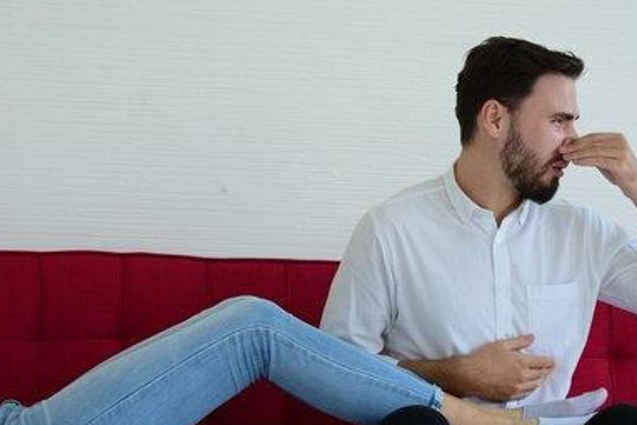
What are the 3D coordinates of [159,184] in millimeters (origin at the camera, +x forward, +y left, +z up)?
(3116, 411, 73)

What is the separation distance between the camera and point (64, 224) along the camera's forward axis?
3092 millimetres

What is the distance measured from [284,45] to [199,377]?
1.24m

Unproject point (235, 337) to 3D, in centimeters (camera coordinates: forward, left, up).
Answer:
(216, 15, -22)

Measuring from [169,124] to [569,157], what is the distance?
3.69 ft

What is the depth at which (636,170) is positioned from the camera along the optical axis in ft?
7.82

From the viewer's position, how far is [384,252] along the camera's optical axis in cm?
246

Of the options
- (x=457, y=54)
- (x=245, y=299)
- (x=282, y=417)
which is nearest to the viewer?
(x=245, y=299)

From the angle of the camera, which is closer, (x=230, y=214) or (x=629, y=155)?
(x=629, y=155)

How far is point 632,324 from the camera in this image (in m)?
2.79

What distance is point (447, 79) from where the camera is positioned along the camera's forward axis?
126 inches

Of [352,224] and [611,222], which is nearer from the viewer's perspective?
[611,222]

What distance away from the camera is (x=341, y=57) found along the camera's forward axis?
125 inches

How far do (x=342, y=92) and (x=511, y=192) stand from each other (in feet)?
2.59

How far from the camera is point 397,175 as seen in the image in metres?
3.18

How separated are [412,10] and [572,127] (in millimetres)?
818

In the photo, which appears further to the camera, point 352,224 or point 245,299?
point 352,224

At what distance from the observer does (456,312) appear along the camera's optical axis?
7.98ft

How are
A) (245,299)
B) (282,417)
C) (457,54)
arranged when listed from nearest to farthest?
1. (245,299)
2. (282,417)
3. (457,54)

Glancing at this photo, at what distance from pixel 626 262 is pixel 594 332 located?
0.35m

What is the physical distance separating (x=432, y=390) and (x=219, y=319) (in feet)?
1.33

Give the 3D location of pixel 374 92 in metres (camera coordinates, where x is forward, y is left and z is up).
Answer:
(3.18, -0.15, 0.32)

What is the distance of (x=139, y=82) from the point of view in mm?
3113
